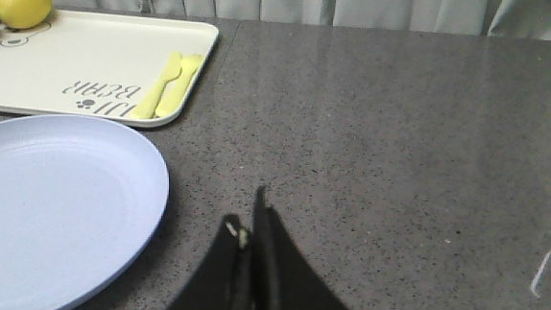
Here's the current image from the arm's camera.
To grasp the yellow plastic knife at (143, 110), the jaws have to slide left.
Relative to my fingers, the plate at (51, 202) is on my left.
From the lens, the yellow plastic knife at (143, 110) is about 50.1 cm away.
